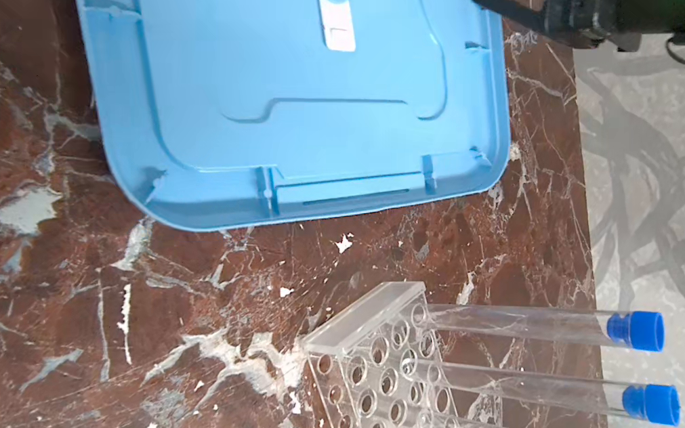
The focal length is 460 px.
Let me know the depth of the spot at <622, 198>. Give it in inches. 23.0in from the camera.
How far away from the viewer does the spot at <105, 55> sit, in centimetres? 20.4cm.
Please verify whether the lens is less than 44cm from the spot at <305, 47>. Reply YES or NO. YES
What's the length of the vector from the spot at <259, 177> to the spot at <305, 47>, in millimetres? About 78mm.
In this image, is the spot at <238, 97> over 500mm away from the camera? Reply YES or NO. NO
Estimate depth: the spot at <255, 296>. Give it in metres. About 0.245m.
